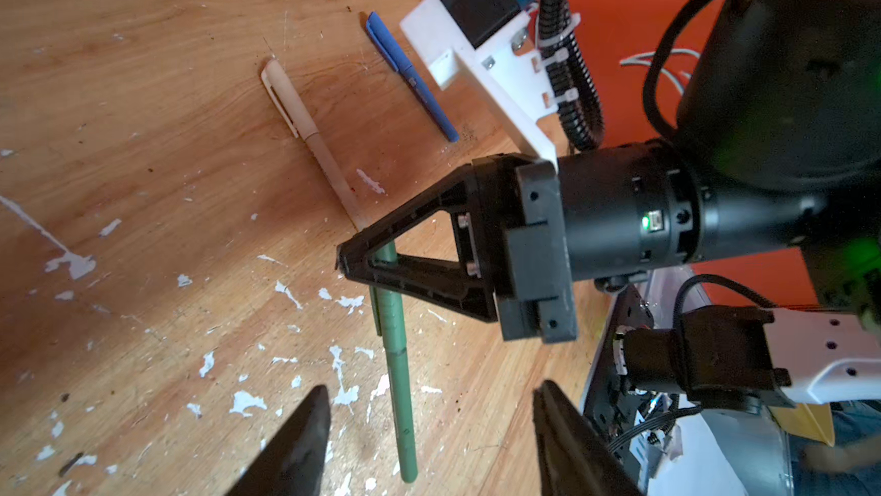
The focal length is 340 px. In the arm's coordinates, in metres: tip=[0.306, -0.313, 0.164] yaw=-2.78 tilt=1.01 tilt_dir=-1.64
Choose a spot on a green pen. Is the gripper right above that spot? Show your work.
Green pen: at (397, 388)
Going straight down, the gripper lands at: (285, 383)
Error right in the image ≈ 0.046 m
Error up in the image ≈ -0.002 m
Image right, in the arm's axes = (cos(yaw), sin(yaw)) = (cos(-2.78), sin(-2.78)) = (-0.935, -0.354)
Image up, in the arm's axes = (-sin(yaw), cos(yaw)) = (0.354, -0.935)
Move = error right × image right + error up × image up = 0.046 × (-0.935, -0.354) + (-0.002) × (0.354, -0.935) = (-0.044, -0.014) m
Goal = tip + move = (0.306, -0.313) + (-0.044, -0.014) = (0.262, -0.327) m
Distance to move = √((-0.044)² + (-0.014)²) = 0.046 m
Lined up (within 0.02 m)? 0.046 ≥ 0.02, so no
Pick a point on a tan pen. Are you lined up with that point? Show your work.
Tan pen: at (303, 124)
Going straight down, the gripper lands at: (285, 383)
Error right in the image ≈ -0.017 m, after correcting for the viewing angle (in raw pixels, the point is right of the landing spot)
Error up in the image ≈ 0.161 m
Image right, in the arm's axes = (cos(yaw), sin(yaw)) = (cos(-2.78), sin(-2.78)) = (-0.935, -0.354)
Image up, in the arm's axes = (-sin(yaw), cos(yaw)) = (0.354, -0.935)
Move = error right × image right + error up × image up = -0.017 × (-0.935, -0.354) + 0.161 × (0.354, -0.935) = (0.073, -0.145) m
Goal = tip + move = (0.306, -0.313) + (0.073, -0.145) = (0.379, -0.458) m
Distance to move = √(0.073² + (-0.145)²) = 0.162 m
Lined up (within 0.02 m)? 0.162 ≥ 0.02, so no
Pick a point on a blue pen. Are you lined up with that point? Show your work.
Blue pen: at (408, 76)
Going straight down, the gripper lands at: (285, 383)
Error right in the image ≈ 0.070 m
Error up in the image ≈ 0.248 m
Image right, in the arm's axes = (cos(yaw), sin(yaw)) = (cos(-2.78), sin(-2.78)) = (-0.935, -0.354)
Image up, in the arm's axes = (-sin(yaw), cos(yaw)) = (0.354, -0.935)
Move = error right × image right + error up × image up = 0.070 × (-0.935, -0.354) + 0.248 × (0.354, -0.935) = (0.022, -0.257) m
Goal = tip + move = (0.306, -0.313) + (0.022, -0.257) = (0.328, -0.570) m
Distance to move = √(0.022² + (-0.257)²) = 0.258 m
Lined up (within 0.02 m)? 0.258 ≥ 0.02, so no
